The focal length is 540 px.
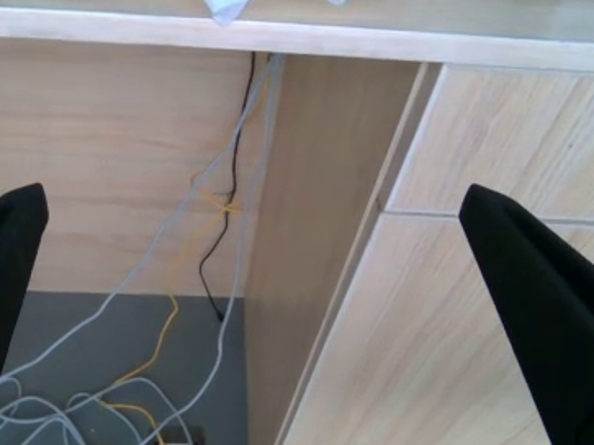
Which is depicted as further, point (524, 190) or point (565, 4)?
point (524, 190)

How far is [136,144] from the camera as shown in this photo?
0.989 m

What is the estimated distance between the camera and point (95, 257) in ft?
3.937

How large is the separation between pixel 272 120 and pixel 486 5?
1.909ft

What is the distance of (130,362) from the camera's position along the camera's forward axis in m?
1.189

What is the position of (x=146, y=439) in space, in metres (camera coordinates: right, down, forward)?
(-0.311, 0.450, 1.095)

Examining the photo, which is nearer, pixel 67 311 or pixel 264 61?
pixel 264 61

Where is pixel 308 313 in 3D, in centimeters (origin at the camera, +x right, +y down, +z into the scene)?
(1.2, 10.8, 65.5)

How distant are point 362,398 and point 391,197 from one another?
0.351 meters

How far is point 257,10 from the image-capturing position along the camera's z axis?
0.322 m

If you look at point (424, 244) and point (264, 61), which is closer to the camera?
point (424, 244)

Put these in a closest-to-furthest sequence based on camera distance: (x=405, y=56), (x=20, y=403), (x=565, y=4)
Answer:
(x=405, y=56) → (x=565, y=4) → (x=20, y=403)

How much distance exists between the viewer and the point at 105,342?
3.968 feet

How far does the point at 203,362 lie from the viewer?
1.220 m

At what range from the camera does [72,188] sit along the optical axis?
1.049 meters

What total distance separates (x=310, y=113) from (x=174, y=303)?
75.7 cm

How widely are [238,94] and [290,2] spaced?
2.017ft

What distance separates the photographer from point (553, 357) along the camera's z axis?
104mm

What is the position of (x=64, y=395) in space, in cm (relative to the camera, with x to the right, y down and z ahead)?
(-50.2, 37.5, 112.0)

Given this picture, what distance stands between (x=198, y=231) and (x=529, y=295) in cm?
108.0

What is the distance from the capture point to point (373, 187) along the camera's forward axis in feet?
1.505

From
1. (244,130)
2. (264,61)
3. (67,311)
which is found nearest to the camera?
(264,61)

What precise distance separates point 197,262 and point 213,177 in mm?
267
